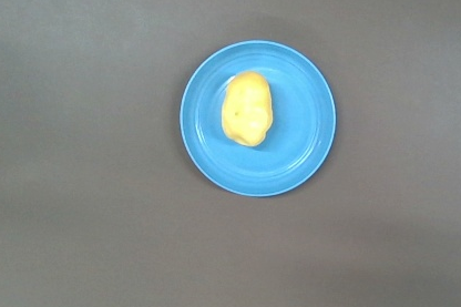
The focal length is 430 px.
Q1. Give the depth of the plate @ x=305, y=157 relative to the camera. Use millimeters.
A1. About 568mm.

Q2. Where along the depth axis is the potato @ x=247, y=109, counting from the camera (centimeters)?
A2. About 51.2cm.

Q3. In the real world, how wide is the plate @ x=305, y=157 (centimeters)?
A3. About 20.0cm.

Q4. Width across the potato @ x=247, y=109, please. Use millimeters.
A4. About 60mm.

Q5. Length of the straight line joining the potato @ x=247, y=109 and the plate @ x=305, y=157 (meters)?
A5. About 0.106m.

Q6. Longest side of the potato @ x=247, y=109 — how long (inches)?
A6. About 3.5in.

